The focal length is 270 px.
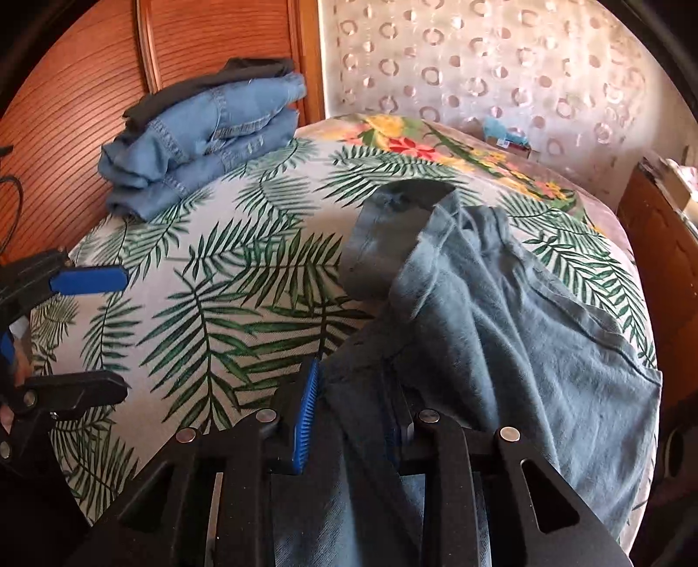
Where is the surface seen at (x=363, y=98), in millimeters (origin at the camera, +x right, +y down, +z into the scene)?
(124, -1532, 1679)

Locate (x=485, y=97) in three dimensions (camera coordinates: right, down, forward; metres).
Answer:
(0.903, -1.323, 1.247)

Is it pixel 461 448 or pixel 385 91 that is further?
pixel 385 91

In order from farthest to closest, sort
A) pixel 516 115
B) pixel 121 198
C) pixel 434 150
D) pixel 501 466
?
pixel 516 115, pixel 434 150, pixel 121 198, pixel 501 466

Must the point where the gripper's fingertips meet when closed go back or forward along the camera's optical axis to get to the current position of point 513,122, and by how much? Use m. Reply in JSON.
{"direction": "forward", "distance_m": 1.140}

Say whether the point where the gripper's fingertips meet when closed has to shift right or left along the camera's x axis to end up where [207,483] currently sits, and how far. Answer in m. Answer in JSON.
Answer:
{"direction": "left", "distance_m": 0.041}

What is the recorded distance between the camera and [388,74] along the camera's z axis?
1440 millimetres

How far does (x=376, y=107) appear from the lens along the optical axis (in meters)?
1.69

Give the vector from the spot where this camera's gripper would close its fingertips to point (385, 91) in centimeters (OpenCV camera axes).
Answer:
(28.2, -154.9, 142.9)

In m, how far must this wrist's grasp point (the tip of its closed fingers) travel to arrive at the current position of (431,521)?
0.09

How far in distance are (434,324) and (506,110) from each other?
1950 mm

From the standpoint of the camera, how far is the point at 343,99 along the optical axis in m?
1.75

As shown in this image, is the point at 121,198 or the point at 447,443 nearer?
the point at 447,443

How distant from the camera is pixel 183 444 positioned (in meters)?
0.06

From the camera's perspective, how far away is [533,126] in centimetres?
120.0

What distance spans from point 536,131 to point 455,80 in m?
0.63

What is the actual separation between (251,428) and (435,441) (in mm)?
53

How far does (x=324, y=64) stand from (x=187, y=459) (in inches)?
94.95

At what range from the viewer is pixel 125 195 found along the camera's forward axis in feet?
0.74

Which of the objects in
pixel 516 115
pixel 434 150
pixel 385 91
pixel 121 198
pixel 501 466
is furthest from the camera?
pixel 385 91

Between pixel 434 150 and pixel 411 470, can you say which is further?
pixel 434 150

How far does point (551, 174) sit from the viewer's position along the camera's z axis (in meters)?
0.94

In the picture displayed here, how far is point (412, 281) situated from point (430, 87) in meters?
1.99

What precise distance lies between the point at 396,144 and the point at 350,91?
119.1 cm

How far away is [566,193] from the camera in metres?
0.84

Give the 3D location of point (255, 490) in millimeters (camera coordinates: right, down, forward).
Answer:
(-21, 43, 49)

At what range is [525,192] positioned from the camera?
0.83 meters
